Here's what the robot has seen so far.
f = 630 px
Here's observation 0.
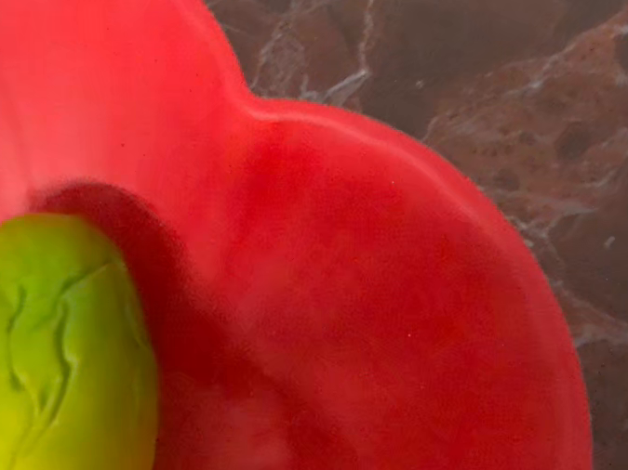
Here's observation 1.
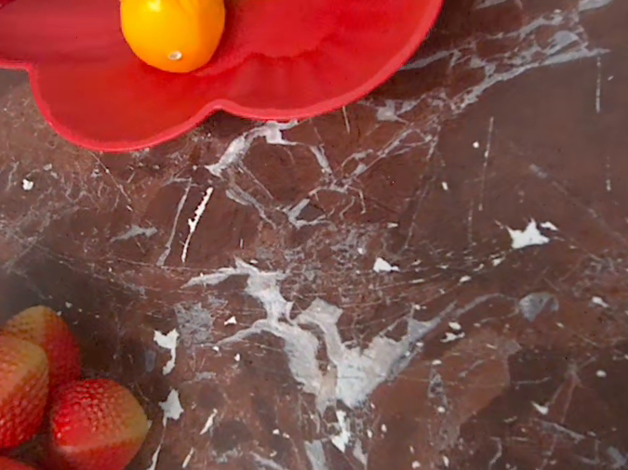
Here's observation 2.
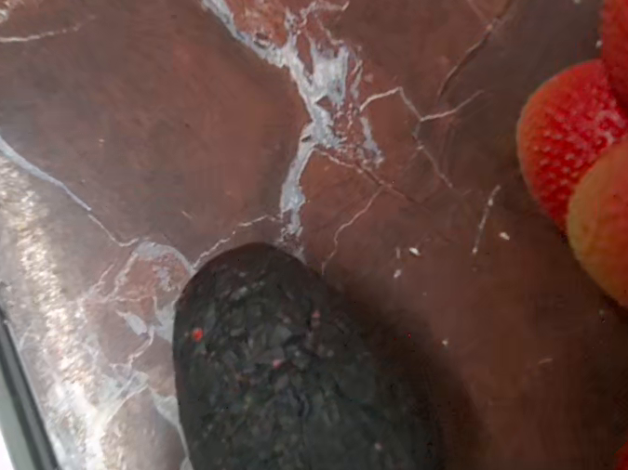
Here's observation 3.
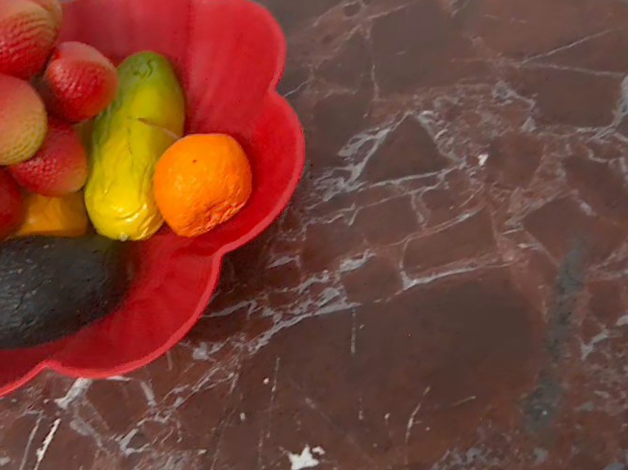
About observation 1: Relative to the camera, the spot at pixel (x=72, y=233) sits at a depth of 27.4 centimetres.
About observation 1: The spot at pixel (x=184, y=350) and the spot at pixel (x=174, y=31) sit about 12.2 centimetres from each other.
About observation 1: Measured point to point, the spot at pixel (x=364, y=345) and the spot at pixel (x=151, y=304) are 8.9 centimetres apart.
